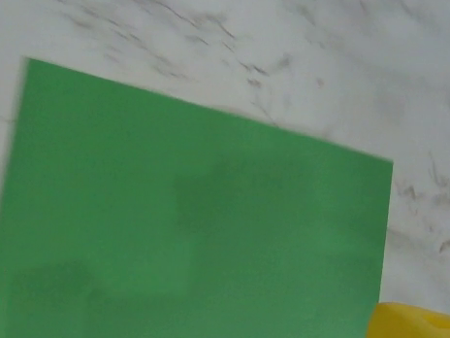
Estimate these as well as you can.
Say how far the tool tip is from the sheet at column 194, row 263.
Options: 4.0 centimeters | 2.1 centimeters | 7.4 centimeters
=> 7.4 centimeters
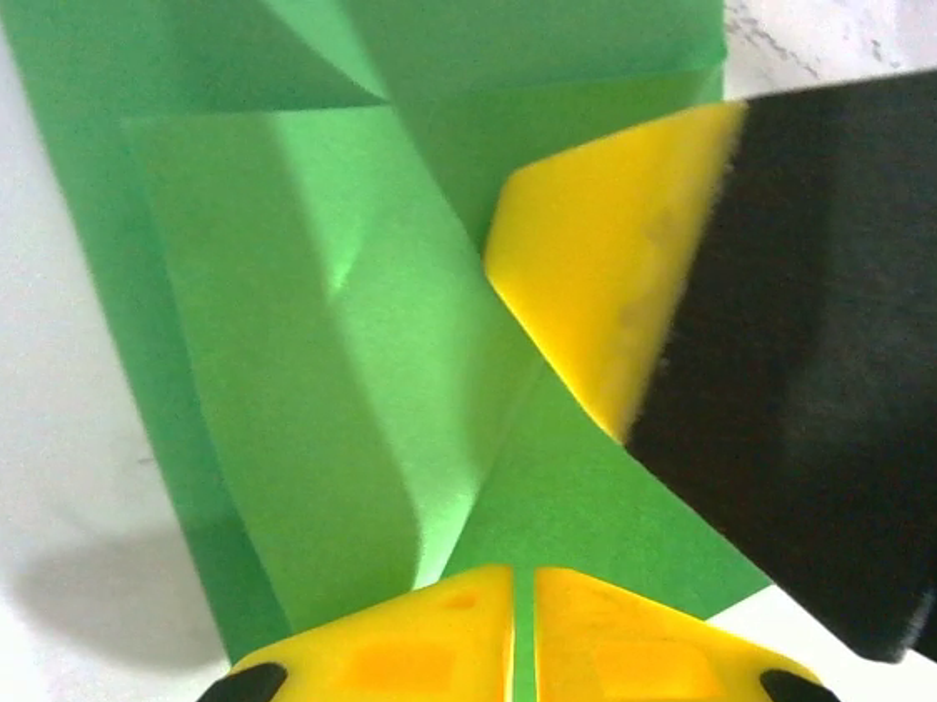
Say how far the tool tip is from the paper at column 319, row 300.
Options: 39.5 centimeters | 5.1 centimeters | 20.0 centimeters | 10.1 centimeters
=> 5.1 centimeters
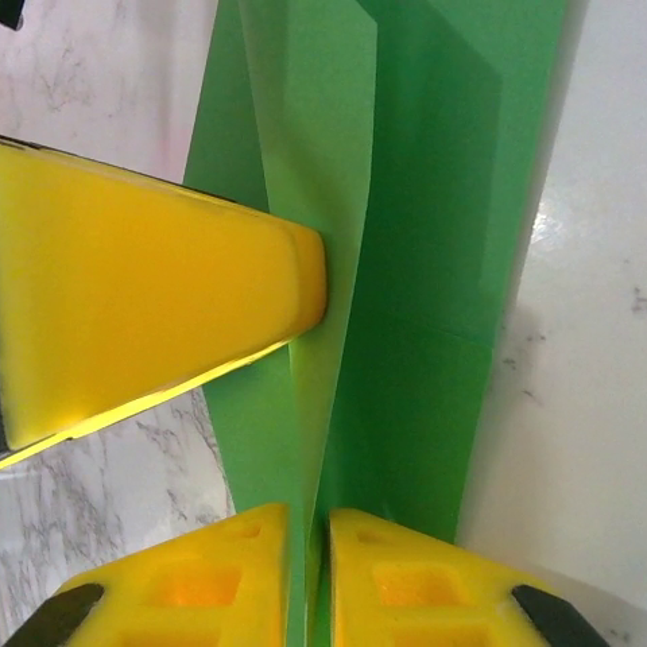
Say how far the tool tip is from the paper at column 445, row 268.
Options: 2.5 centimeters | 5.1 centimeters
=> 5.1 centimeters
